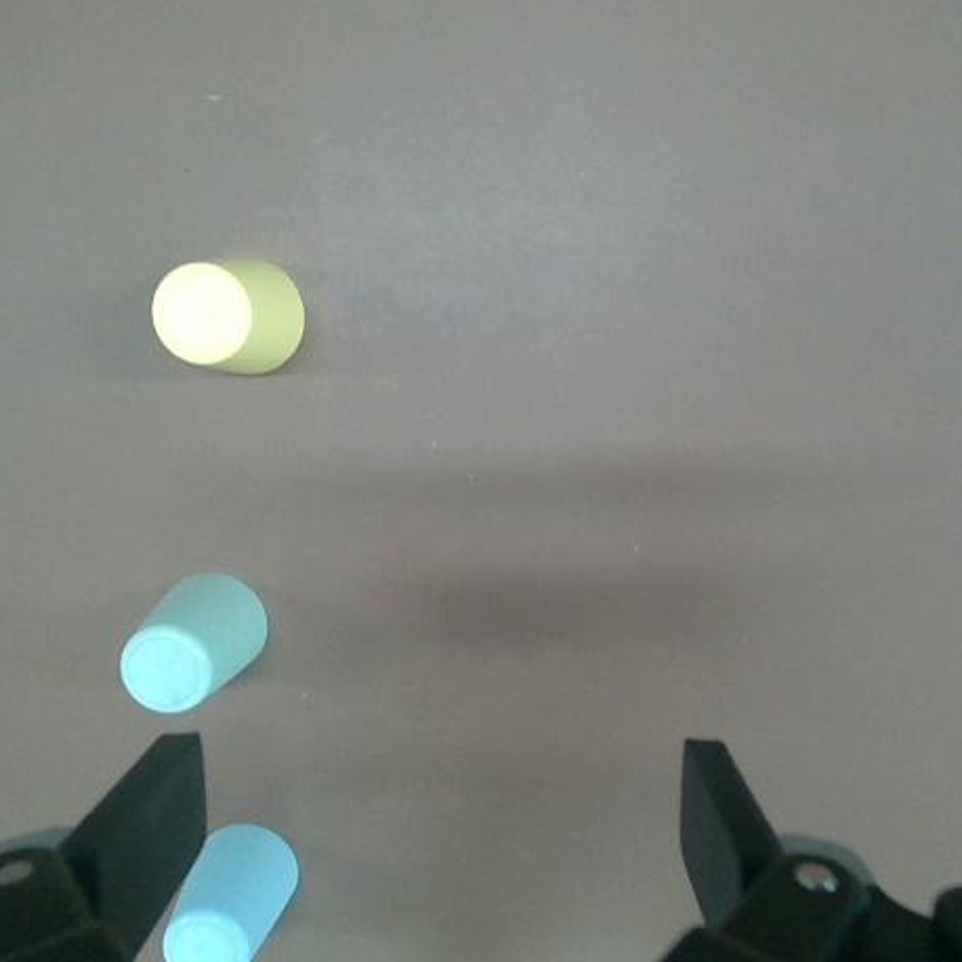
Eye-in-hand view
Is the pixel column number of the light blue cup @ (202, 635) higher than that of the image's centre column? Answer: No.
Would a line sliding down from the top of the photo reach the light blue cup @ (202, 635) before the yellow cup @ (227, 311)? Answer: No.
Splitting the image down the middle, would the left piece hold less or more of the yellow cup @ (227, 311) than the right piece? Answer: More.
